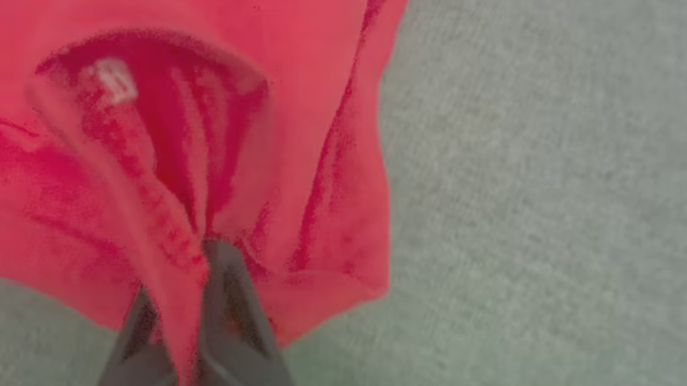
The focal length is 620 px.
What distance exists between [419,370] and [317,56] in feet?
0.25

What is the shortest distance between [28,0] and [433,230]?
122 mm

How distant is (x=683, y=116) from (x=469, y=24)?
67mm

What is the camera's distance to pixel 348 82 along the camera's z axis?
161mm

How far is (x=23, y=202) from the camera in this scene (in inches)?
4.91

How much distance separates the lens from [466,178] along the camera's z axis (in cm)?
17.6

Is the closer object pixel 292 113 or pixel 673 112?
pixel 292 113

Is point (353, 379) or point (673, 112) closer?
point (353, 379)

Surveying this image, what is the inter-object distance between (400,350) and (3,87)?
11.2 cm

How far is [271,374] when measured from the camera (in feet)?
0.25

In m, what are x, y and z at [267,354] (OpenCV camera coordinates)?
(-0.010, 0.020, 0.079)

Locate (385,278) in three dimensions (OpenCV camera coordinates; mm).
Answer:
(9, 20, 149)

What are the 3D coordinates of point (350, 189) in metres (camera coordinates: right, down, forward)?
(0.001, -0.001, 0.149)

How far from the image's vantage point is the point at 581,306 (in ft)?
0.56

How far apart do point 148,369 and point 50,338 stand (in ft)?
0.23

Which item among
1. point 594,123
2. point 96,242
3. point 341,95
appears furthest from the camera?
point 594,123

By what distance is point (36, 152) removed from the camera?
0.411 ft

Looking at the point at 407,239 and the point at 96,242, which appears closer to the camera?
the point at 96,242

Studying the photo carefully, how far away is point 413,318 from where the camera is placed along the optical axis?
0.16 meters

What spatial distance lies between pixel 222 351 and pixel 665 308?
136mm

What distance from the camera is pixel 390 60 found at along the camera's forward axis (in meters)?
0.19

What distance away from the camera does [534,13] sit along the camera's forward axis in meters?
0.21

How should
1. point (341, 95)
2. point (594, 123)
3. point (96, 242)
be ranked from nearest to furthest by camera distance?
1. point (96, 242)
2. point (341, 95)
3. point (594, 123)
